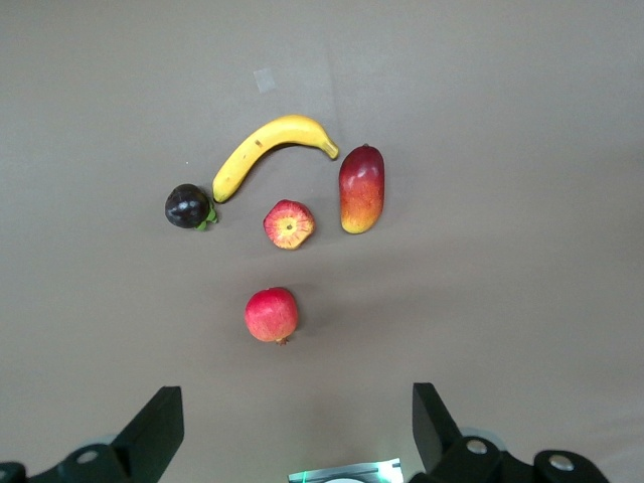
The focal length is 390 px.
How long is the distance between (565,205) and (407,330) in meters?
0.303

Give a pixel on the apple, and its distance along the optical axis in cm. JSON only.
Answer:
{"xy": [289, 223], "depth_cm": 52.8}

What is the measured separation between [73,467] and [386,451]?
0.660 metres

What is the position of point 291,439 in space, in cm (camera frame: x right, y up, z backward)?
(-5.8, -33.0, -66.2)

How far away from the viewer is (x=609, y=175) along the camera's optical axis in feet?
1.864

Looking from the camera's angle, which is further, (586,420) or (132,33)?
(586,420)

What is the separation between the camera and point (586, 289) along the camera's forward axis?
60.3cm

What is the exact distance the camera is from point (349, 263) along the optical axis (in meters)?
0.599

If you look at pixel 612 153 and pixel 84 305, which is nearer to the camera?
pixel 612 153

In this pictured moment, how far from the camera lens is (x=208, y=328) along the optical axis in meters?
0.623

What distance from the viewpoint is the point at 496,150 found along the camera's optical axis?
56.3cm

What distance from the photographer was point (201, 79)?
549mm

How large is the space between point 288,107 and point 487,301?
0.422 m

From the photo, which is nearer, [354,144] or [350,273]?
[354,144]

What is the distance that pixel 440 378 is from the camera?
637 mm

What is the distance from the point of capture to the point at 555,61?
539 millimetres

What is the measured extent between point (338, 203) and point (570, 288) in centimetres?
38.5

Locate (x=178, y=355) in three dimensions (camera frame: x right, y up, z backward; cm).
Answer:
(-23.9, -17.9, -63.3)

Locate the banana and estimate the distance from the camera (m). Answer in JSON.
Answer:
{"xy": [260, 143], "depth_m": 0.530}
